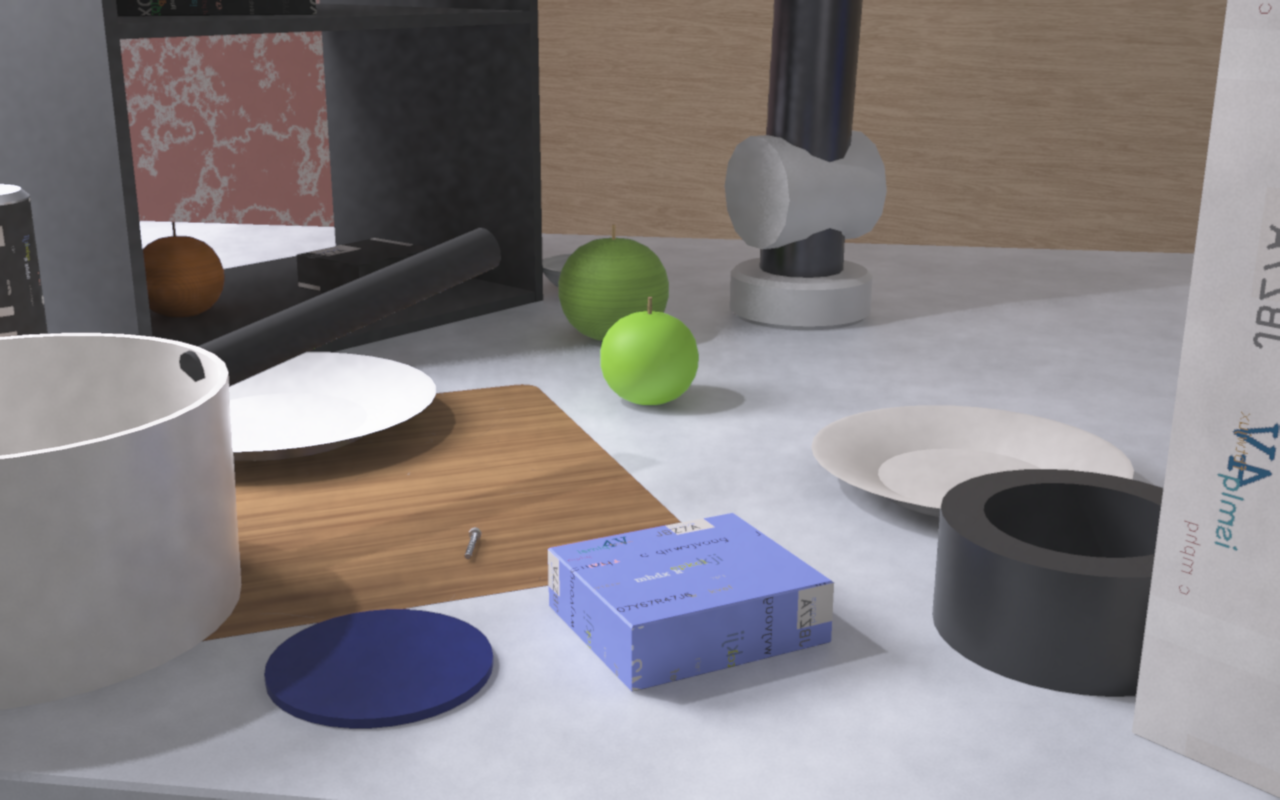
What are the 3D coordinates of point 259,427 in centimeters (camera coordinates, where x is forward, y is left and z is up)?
(77.0, 21.5, -1.6)

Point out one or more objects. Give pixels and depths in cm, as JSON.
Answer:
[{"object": "plate", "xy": [952, 450], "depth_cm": 74.0}, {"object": "bolt", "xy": [473, 539], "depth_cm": 62.2}]

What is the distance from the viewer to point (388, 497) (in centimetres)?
68.1

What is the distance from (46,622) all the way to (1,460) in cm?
6.3

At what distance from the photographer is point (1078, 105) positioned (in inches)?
119.80

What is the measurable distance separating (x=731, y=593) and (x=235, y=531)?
0.210m

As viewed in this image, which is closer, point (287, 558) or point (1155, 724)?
point (1155, 724)

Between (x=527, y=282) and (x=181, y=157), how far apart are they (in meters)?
2.684

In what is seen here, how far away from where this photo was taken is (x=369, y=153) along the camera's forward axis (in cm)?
116.9

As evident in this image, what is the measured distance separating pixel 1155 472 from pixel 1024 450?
68 millimetres

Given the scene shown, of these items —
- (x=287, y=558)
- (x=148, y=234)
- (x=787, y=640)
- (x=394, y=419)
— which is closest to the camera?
(x=787, y=640)

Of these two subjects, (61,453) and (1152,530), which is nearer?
(61,453)

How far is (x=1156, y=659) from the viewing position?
0.462 m

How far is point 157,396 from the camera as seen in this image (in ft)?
2.008

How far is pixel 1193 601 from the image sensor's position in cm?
44.7

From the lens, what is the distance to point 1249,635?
1.426 feet

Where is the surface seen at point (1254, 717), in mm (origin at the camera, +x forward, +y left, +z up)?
(439, -198, -102)

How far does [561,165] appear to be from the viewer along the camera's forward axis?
391.3 cm
